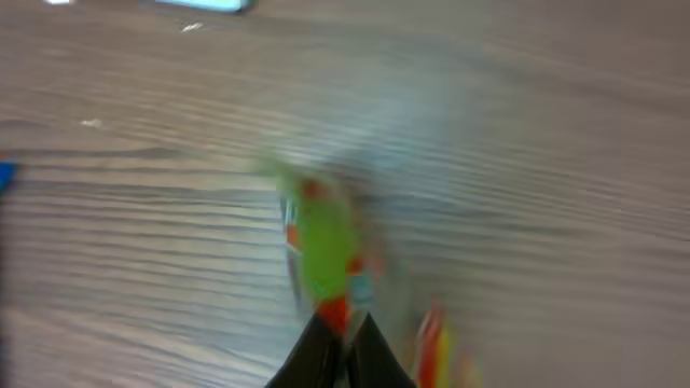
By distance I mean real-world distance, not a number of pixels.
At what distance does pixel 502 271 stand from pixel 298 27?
0.200m

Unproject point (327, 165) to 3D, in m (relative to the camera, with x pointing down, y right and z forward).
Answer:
(-0.017, -0.009, 0.221)

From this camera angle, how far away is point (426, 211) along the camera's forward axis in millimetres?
218

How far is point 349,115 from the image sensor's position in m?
0.220

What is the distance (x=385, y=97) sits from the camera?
21.9cm

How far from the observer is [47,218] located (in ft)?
0.752

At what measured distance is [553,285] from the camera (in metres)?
0.215

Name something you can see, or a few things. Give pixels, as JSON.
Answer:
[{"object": "green plastic packet", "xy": [318, 253]}]

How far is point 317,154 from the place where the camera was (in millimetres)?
221

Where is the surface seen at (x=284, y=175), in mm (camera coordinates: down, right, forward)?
(-11, -37, 222)

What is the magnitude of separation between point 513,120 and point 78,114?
0.280 metres

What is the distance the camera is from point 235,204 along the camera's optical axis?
224 millimetres

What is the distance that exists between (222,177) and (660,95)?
276 mm

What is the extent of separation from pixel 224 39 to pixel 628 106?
0.836 feet

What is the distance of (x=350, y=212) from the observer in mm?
218
